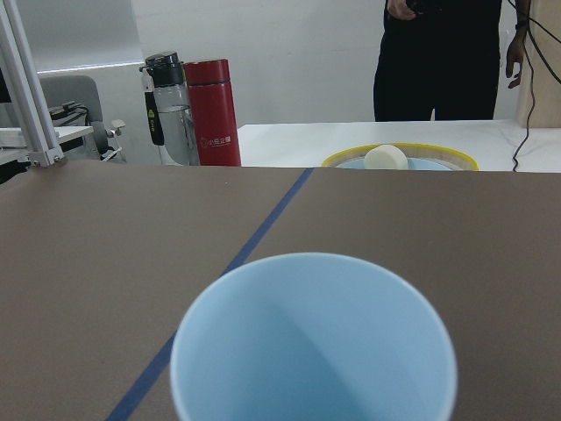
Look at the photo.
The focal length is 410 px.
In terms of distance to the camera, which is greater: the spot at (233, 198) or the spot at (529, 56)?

the spot at (529, 56)

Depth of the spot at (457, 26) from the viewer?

approximately 123.8 cm

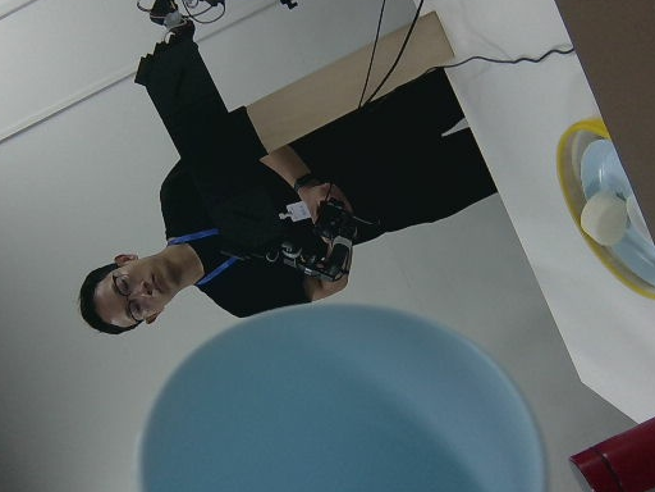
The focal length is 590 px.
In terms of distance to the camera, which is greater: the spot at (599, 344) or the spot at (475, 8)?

the spot at (599, 344)

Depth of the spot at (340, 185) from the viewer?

approximately 158.1 cm

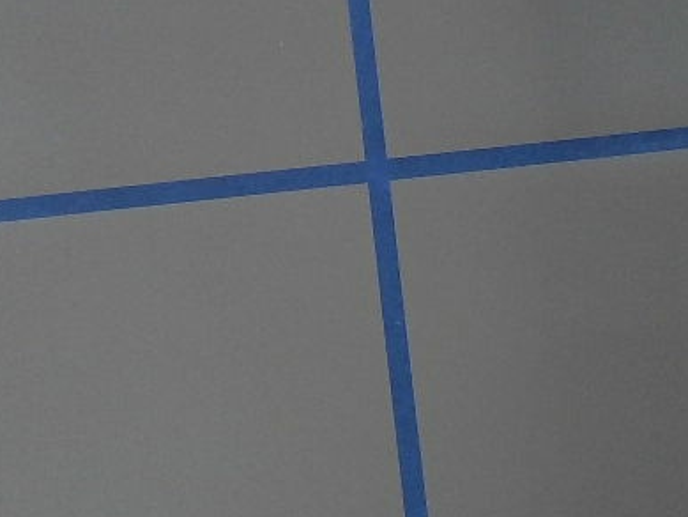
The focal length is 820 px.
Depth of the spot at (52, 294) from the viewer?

approximately 36.8 cm

